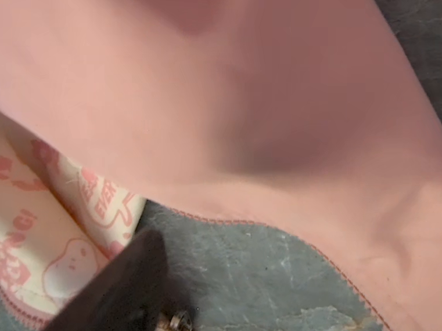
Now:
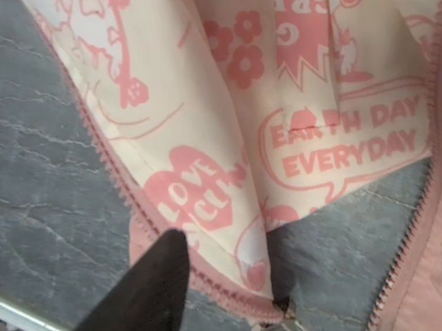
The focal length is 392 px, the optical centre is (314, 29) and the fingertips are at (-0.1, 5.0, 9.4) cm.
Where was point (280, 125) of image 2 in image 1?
[83, 183]
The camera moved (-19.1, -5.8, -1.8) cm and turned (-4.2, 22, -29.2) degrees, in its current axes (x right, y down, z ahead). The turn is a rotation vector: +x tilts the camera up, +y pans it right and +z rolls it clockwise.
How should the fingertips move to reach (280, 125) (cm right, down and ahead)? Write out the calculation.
Match in image 1: (83, 183)
Lens distortion: small
Corrected for the turn = (83, 183) rotated by (4.2, -22, 29.2) degrees = (-254, -23)
Parallax in x = -254 − 280 = -534 px
Pixels from centre = -254 − 314 = -568 px
Depth = (focal length × move right − pixels from centre × move ahead) / parallax = (392 × (-19.1) − (-568) × (-1.8)) / (-534) = (-7487.2 − 1022.4) / (-534) = -8509.6 / (-534) = 15.9 cm
Right of the camera ≈ -1.4 cm
Down from the camera ≈ 3.7 cm
Offset = (right, down, depth) − fingertips = (-1.4, 3.7, 15.9) − (-0.1, 5.0, 9.4) = (-1.3, -1.3, 6.5) cm
Between the fingers? no
